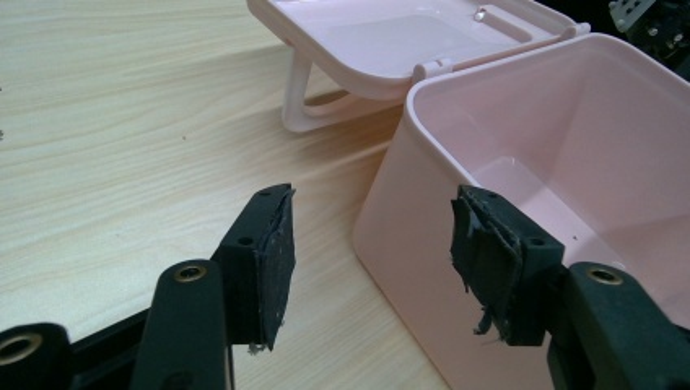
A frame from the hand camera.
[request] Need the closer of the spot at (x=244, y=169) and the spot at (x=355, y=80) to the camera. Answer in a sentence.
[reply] Weighing the spot at (x=244, y=169) against the spot at (x=355, y=80) for camera distance, the nearer is the spot at (x=355, y=80).
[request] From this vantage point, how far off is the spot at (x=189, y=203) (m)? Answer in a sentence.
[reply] From the viewpoint of this photo, the spot at (x=189, y=203) is 0.243 metres away.
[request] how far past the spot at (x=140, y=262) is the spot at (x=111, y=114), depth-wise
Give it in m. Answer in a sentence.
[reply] The camera's distance to the spot at (x=111, y=114) is greater than its distance to the spot at (x=140, y=262) by 0.058 metres.
